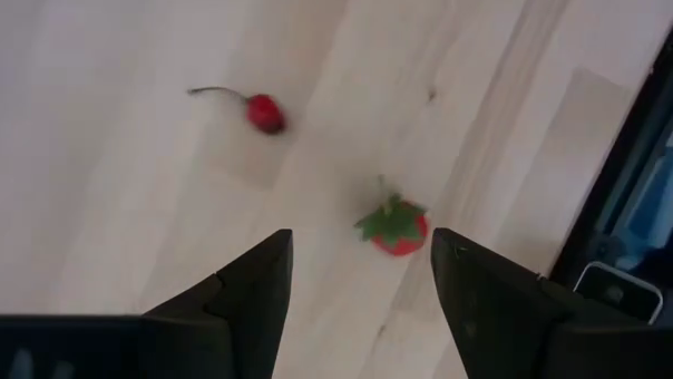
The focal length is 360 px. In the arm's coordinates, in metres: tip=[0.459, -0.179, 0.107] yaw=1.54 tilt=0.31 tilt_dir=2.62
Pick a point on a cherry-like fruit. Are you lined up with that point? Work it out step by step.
Cherry-like fruit: pixel (263, 112)
Where the gripper would land: (310, 200)
Error right in the image ≈ -0.028 m
Error up in the image ≈ 0.051 m
Image right, in the arm's axes = (cos(yaw), sin(yaw)) = (cos(1.54), sin(1.54)) = (0.031, 1.000)
Image up, in the arm's axes = (-sin(yaw), cos(yaw)) = (-1.000, 0.031)
Move = error right × image right + error up × image up = -0.028 × (0.031, 1.000) + 0.051 × (-1.000, 0.031) = (-0.052, -0.026) m
Goal = tip + move = (0.459, -0.179) + (-0.052, -0.026) = (0.407, -0.205) m
Length of the move = √((-0.052)² + (-0.026)²) = 0.058 m
Lined up (within 0.02 m)? 0.058 ≥ 0.02, so no
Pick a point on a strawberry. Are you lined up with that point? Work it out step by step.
Strawberry: pixel (394, 229)
Where the gripper would land: (310, 200)
Error right in the image ≈ 0.049 m
Error up in the image ≈ -0.017 m
Image right, in the arm's axes = (cos(yaw), sin(yaw)) = (cos(1.54), sin(1.54)) = (0.031, 1.000)
Image up, in the arm's axes = (-sin(yaw), cos(yaw)) = (-1.000, 0.031)
Move = error right × image right + error up × image up = 0.049 × (0.031, 1.000) + (-0.017) × (-1.000, 0.031) = (0.019, 0.048) m
Goal = tip + move = (0.459, -0.179) + (0.019, 0.048) = (0.478, -0.131) m
Length of the move = √(0.019² + 0.048²) = 0.052 m
Lined up (within 0.02 m)? 0.052 ≥ 0.02, so no
